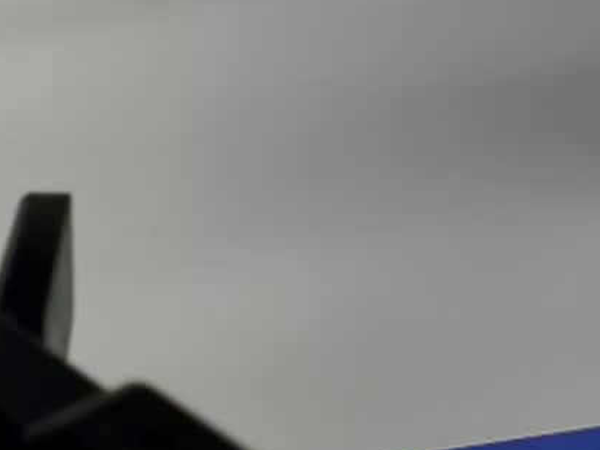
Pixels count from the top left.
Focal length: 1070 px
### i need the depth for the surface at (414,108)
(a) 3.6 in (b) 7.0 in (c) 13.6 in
c

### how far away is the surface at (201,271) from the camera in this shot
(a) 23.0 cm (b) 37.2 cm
b

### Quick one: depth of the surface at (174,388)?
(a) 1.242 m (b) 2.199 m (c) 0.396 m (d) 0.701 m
c

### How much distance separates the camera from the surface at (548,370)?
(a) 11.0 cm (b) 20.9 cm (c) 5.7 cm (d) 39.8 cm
d

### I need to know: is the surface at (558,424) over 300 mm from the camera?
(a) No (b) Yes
b

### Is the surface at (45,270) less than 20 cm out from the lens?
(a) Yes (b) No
a

